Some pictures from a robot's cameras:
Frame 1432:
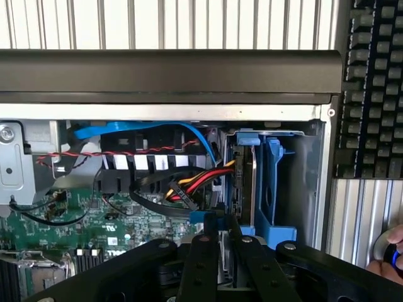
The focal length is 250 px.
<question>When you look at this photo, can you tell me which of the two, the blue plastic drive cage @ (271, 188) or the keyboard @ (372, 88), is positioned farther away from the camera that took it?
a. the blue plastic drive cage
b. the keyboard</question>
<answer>b</answer>
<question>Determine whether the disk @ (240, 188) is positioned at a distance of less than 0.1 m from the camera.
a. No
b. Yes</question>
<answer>a</answer>
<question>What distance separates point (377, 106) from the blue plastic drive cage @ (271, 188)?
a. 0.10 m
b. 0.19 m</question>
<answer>b</answer>
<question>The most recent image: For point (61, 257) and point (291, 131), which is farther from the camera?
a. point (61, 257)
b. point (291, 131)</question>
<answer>a</answer>
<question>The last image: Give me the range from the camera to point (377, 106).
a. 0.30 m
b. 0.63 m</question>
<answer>a</answer>
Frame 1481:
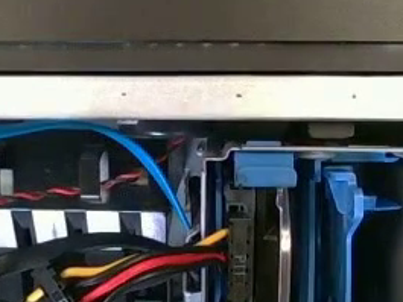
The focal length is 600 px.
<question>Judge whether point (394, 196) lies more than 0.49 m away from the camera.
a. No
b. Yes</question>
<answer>a</answer>
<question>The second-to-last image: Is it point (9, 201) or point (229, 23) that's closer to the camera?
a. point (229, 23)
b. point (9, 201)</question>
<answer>b</answer>
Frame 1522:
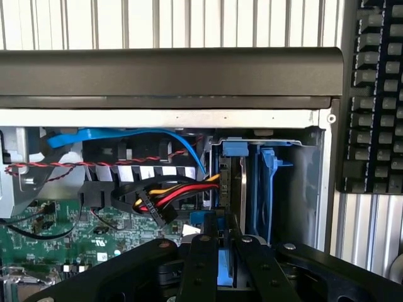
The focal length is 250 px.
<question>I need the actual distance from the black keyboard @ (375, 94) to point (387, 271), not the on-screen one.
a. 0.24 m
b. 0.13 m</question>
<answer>a</answer>
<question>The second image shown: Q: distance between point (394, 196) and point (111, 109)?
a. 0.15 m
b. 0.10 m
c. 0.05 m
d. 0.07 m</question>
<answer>b</answer>
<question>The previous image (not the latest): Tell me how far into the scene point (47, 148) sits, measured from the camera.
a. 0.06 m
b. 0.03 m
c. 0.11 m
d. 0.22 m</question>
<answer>d</answer>
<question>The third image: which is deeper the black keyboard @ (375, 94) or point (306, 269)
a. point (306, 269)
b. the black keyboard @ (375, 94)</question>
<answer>b</answer>
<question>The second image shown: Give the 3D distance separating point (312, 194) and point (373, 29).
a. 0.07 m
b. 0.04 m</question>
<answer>a</answer>
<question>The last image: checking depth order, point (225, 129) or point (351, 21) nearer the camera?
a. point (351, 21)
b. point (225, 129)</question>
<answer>b</answer>
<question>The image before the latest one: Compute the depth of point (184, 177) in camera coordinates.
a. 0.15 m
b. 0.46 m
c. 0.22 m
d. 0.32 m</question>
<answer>c</answer>
